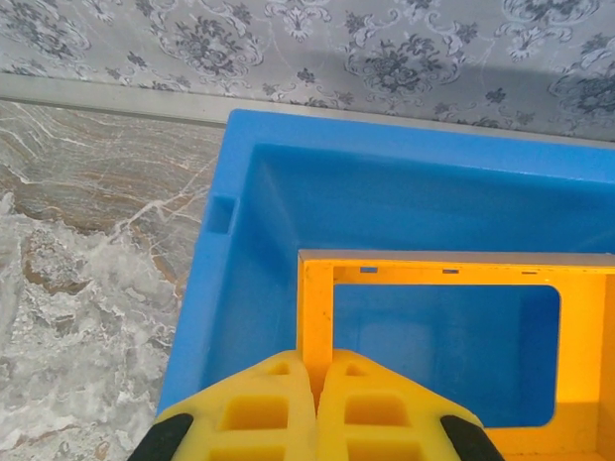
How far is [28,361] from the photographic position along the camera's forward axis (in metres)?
0.22

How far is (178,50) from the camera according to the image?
0.24 metres

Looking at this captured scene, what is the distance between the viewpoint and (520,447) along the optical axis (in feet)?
0.38

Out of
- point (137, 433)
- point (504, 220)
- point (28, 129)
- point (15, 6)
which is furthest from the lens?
point (28, 129)

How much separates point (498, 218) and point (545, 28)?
10.4 cm

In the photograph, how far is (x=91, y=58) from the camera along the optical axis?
0.26 m

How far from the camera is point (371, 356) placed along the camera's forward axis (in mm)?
203

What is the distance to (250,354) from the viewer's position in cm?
14.6

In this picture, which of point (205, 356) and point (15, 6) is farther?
point (15, 6)

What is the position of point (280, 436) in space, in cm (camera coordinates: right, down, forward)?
(-0.4, 3.0, 5.7)

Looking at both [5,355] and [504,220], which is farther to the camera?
[5,355]

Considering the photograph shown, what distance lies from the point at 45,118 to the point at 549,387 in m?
0.34

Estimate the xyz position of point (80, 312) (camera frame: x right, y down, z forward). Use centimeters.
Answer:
(-13.3, 4.8, 22.7)

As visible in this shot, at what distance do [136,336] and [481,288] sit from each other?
0.19 metres

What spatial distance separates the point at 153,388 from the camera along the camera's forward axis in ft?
0.69

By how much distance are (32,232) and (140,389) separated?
123 mm

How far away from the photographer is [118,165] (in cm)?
25.4

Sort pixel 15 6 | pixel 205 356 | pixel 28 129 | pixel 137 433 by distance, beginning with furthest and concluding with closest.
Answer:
pixel 28 129 > pixel 15 6 > pixel 137 433 > pixel 205 356

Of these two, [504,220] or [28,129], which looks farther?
[28,129]

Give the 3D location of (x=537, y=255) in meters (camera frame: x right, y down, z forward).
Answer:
(0.066, 0.007, 0.110)

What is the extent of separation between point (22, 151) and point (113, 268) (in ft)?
0.37

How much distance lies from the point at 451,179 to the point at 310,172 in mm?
46

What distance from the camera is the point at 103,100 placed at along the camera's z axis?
27.3 centimetres
